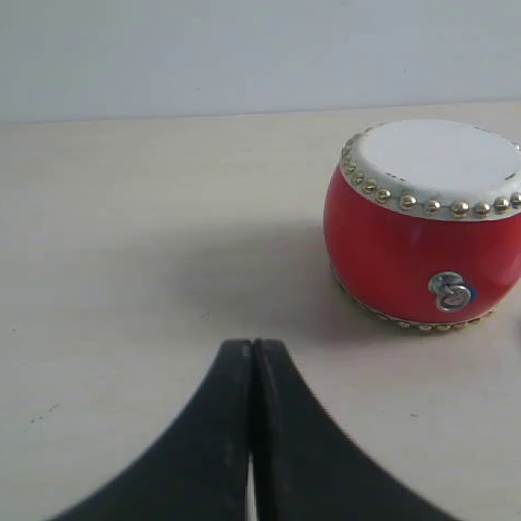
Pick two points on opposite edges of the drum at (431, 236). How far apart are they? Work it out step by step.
Physical span ≈ 14.1 cm
Endpoints: (431, 119), (431, 329)
Apparent span = 329 − 119 = 210 px
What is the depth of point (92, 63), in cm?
59.3
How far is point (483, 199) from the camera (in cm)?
29.7
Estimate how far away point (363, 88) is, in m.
0.631
